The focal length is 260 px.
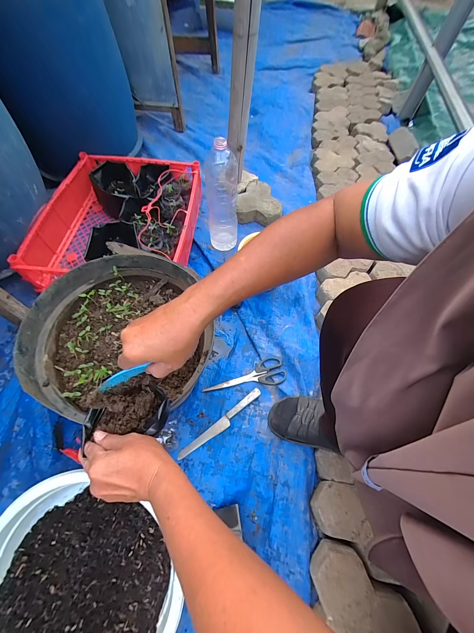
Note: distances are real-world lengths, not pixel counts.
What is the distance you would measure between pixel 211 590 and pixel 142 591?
0.403m

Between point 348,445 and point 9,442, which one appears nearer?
point 348,445

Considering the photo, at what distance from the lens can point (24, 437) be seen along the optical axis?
0.563m

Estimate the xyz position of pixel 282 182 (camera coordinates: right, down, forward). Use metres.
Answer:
(0.184, -0.538, 1.053)

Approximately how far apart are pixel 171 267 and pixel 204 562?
1.520 feet

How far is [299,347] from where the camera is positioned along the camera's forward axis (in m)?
0.659

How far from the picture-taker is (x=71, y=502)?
490 millimetres

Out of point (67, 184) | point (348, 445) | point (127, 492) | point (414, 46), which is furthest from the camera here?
point (414, 46)

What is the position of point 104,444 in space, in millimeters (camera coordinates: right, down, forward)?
(-158, 153, 312)

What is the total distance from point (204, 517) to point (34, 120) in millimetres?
1462

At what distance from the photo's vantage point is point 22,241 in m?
0.698

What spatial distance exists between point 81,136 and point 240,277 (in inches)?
51.26

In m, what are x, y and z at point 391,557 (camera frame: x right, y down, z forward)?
(0.125, 0.196, 0.212)

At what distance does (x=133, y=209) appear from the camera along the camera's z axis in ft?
2.751

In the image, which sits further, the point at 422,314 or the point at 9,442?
the point at 9,442

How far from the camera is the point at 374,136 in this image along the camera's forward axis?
4.027 feet

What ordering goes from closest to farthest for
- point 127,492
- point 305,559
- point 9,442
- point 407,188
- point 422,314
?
point 422,314 → point 407,188 → point 127,492 → point 305,559 → point 9,442

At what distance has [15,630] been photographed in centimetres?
38.8

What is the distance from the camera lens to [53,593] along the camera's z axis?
1.392 feet

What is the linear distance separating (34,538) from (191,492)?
1.418ft

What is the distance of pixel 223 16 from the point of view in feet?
4.806

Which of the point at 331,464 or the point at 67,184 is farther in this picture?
the point at 67,184

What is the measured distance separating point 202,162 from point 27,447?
1.127m
